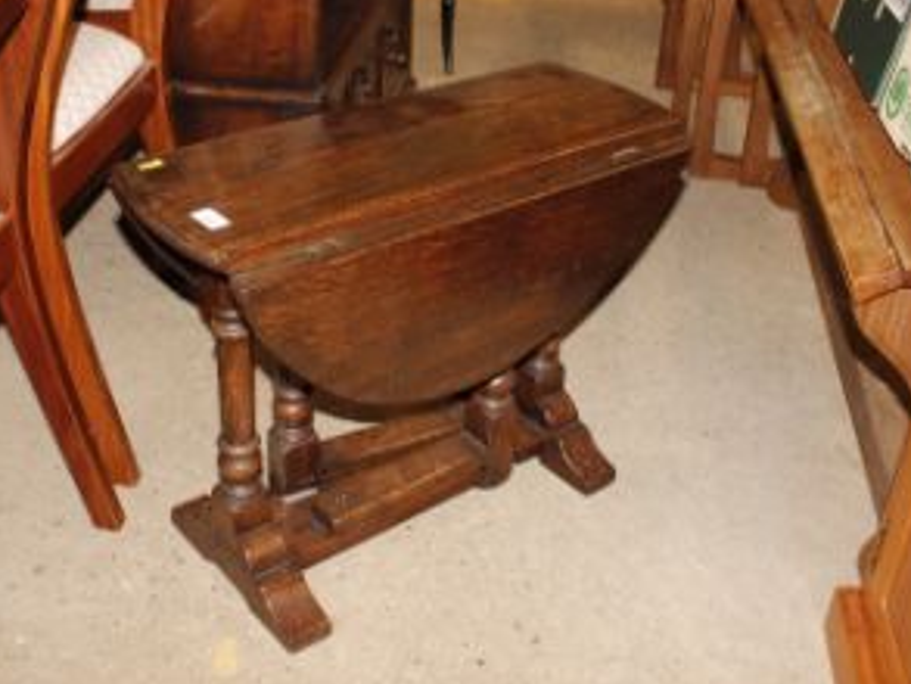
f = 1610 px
Looking through the camera, the patterned chair cushion @ <73, 113> is about 2.18 meters away.
In the real scene, the spot at pixel <691, 399> and the patterned chair cushion @ <73, 113> are separated by 1.04 meters, point to point.
The depth at the dining chair @ <104, 54> is 2.29 meters.
As for the spot at pixel <691, 399> and the wooden table foot @ <256, 570>, the farther away is the spot at pixel <691, 399>.
In the depth comparison of the spot at pixel <362, 554> and the spot at pixel <673, 278>, the closer one is the spot at pixel <362, 554>.
